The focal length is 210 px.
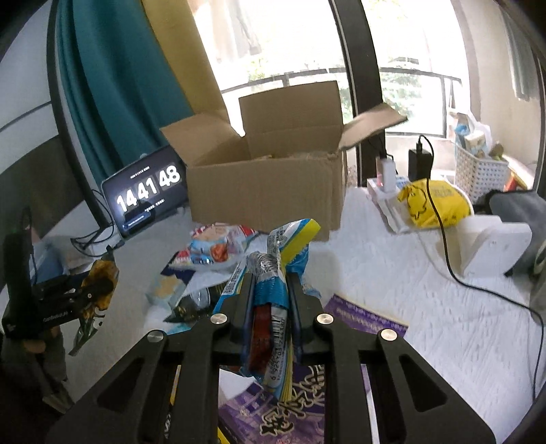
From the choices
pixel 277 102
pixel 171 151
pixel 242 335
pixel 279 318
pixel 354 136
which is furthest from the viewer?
pixel 171 151

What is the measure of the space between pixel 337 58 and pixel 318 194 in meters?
1.822

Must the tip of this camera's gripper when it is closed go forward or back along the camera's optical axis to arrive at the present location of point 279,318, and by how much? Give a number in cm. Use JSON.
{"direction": "back", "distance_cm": 4.2}

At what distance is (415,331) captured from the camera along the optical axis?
16.4cm

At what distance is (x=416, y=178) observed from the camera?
0.335 metres

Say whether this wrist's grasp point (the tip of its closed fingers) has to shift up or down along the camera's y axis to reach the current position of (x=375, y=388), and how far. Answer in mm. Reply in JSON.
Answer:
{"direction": "down", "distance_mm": 19}

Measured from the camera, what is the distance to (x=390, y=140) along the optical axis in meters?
1.582

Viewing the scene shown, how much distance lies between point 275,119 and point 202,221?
0.314m

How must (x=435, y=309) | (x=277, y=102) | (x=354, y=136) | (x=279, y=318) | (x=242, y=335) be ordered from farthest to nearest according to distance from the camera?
(x=277, y=102)
(x=354, y=136)
(x=435, y=309)
(x=279, y=318)
(x=242, y=335)

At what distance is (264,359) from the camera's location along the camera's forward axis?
0.082 metres

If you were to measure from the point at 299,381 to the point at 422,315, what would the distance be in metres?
0.152

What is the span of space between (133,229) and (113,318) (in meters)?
0.271

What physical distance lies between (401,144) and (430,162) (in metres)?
1.644

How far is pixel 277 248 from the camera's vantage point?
0.120 m

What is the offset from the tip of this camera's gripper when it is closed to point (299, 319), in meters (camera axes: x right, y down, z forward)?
(0.010, 0.000, -0.056)

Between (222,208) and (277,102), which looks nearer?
(222,208)

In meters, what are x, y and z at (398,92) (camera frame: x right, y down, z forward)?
(1.166, -1.193, 1.373)

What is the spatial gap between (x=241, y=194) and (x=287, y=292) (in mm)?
253

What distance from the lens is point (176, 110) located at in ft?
1.418

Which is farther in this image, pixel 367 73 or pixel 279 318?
pixel 367 73

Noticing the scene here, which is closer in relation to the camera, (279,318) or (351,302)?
(279,318)

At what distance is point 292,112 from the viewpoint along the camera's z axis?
463 millimetres

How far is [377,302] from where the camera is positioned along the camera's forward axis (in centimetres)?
21.3

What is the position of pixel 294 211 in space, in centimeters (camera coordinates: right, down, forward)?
(3.5, -1.7, 30.4)

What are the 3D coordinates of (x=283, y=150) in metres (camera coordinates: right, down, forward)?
(0.033, -0.188, 0.519)

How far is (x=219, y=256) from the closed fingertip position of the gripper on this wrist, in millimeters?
166

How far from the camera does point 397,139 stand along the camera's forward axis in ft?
5.069
